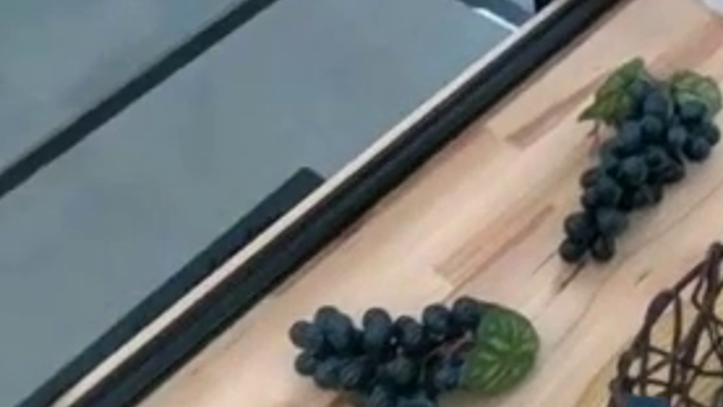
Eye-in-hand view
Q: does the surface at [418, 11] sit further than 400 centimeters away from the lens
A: No
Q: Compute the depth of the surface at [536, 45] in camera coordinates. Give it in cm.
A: 66.7 centimeters, roughly.
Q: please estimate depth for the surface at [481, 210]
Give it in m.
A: About 0.588 meters.
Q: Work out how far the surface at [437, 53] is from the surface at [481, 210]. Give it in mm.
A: Looks like 1469 millimeters.
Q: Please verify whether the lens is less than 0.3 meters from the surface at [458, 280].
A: No
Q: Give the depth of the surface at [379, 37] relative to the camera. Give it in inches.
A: Roughly 82.4 inches from the viewpoint.
